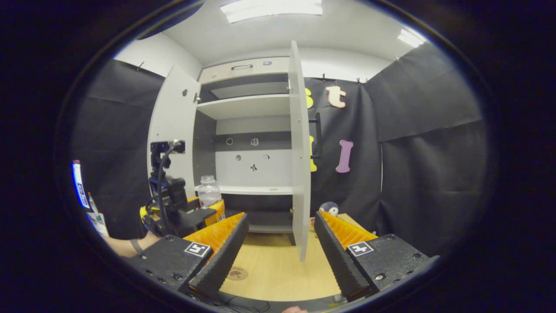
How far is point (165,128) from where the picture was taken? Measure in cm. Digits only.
37.3
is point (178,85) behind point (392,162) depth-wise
no
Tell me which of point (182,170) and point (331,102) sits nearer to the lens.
point (182,170)
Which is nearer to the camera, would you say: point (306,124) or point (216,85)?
point (306,124)
